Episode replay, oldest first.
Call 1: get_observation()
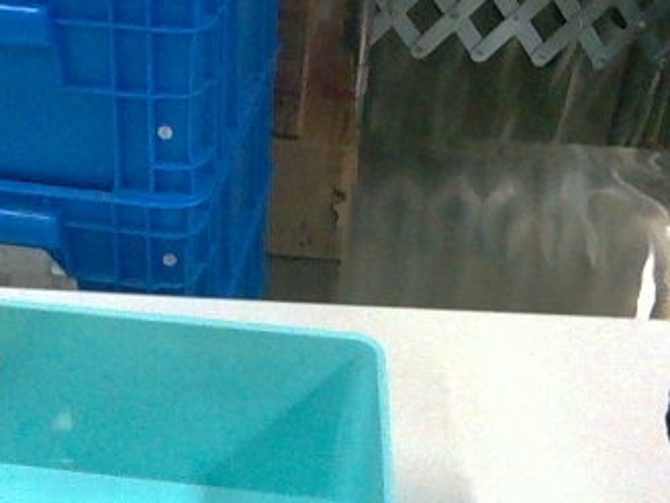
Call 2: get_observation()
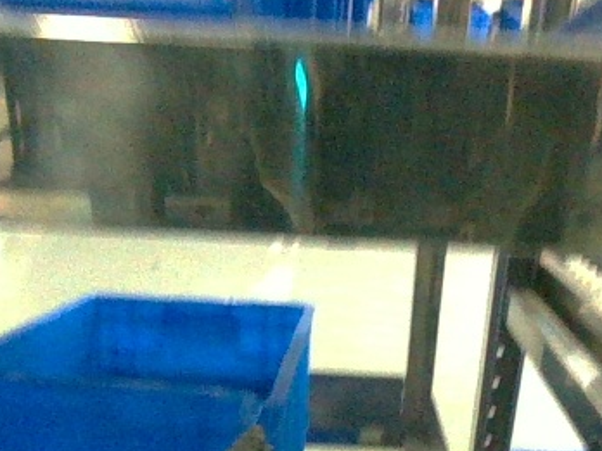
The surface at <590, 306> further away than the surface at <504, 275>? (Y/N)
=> N
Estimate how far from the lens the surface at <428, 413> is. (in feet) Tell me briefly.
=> Around 2.9 ft.
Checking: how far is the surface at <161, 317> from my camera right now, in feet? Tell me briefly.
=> Approximately 3.2 ft.
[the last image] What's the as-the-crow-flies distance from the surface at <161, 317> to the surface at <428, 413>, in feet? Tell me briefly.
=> Best guess: 1.3 ft.
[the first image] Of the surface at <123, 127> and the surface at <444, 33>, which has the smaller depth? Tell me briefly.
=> It's the surface at <123, 127>.
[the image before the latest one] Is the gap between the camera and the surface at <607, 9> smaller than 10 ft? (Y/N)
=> Y
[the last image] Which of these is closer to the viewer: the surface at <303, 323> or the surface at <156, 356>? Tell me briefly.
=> The surface at <303, 323> is closer to the camera.
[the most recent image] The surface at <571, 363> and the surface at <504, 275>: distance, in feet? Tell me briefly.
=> That's roughly 0.9 ft.
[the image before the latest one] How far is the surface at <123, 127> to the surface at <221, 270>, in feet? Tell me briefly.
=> 0.7 ft or so.
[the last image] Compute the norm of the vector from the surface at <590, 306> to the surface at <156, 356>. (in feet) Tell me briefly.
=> Just about 2.0 ft.
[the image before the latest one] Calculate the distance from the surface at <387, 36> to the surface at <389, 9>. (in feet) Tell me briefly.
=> I'd say 0.2 ft.
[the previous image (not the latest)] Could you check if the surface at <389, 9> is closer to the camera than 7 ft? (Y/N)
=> Y
